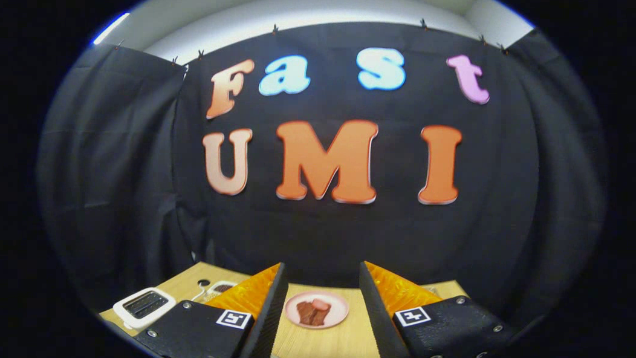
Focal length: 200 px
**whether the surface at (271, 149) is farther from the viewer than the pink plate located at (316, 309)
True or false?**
true

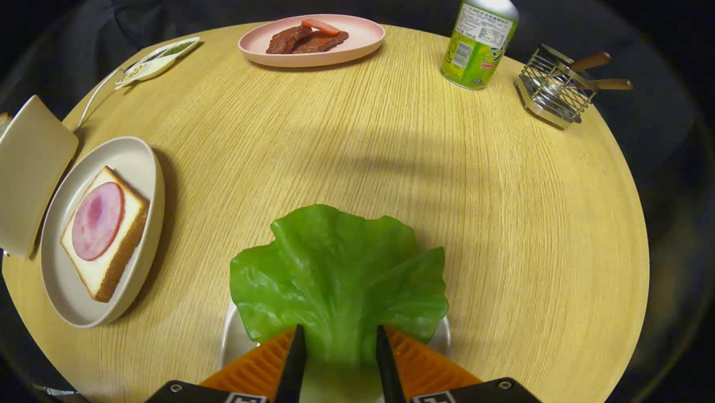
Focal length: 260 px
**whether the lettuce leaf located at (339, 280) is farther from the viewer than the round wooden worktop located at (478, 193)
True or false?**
false

